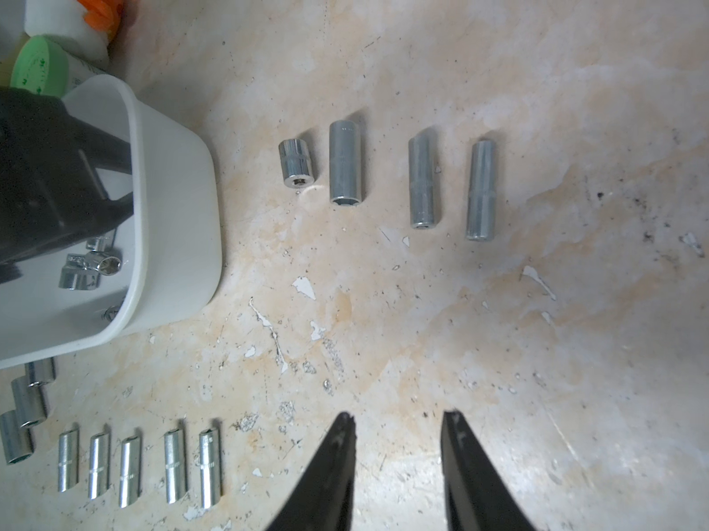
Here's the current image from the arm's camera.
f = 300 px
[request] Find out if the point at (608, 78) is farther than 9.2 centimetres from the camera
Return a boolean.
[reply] true
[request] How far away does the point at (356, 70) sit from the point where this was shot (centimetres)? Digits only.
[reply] 20.0
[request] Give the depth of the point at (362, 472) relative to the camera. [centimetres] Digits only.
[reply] 18.3
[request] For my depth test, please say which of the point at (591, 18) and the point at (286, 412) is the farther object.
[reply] point at (286, 412)
